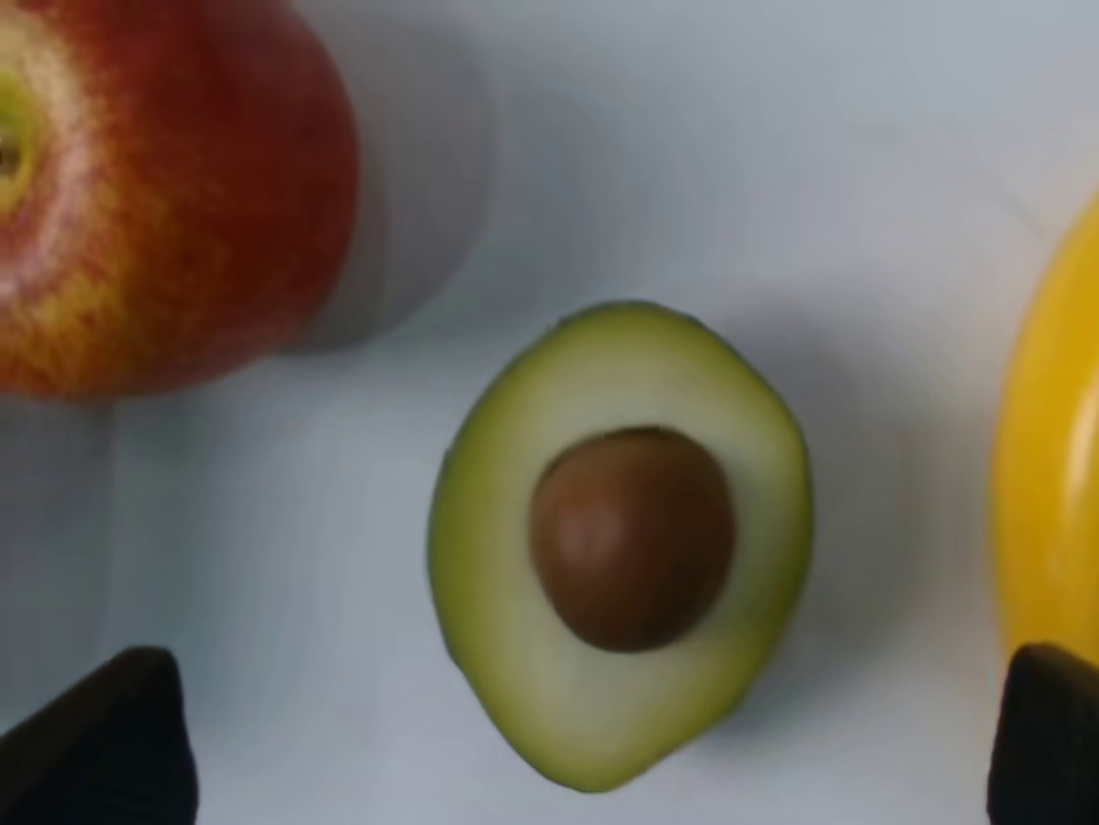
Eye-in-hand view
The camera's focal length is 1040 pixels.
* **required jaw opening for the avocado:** 7.3 centimetres
